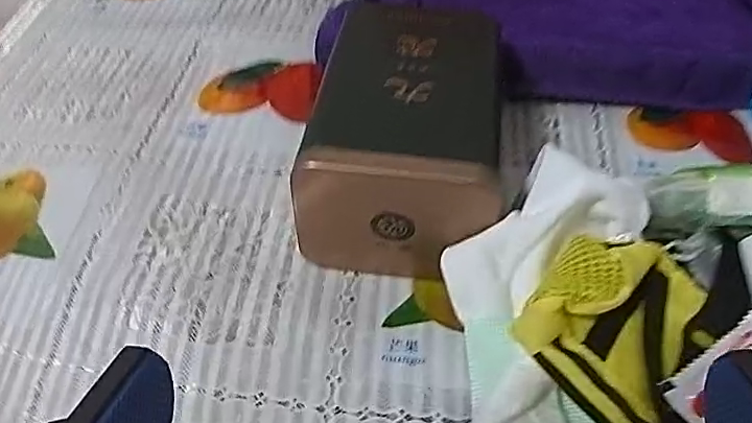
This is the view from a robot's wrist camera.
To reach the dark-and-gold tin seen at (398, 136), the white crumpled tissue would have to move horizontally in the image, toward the left.
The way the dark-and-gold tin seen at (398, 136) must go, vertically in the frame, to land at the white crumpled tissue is down.
